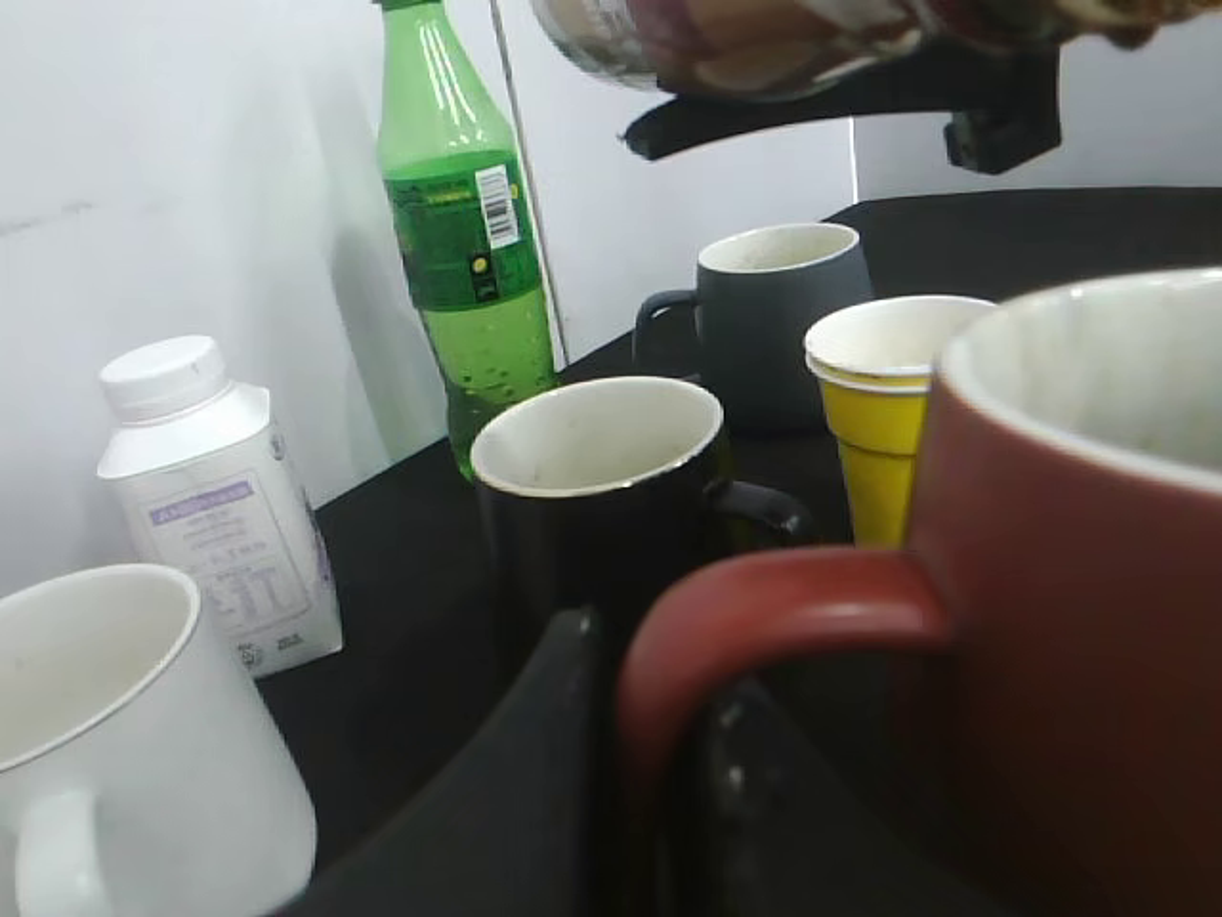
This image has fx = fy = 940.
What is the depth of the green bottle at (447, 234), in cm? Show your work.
Actual span ~ 5.8 cm
Opposite edges: (400, 246), (530, 216)
Span in pixels = sqrt((530 - 400)**2 + (246 - 216)**2) = 133 px
Depth = focal length * actual span / span in pixels = 940 * 5.8 / 133 = 41.0 cm
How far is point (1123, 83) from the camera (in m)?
0.694
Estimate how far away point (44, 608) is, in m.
0.258
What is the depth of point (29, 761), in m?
0.194
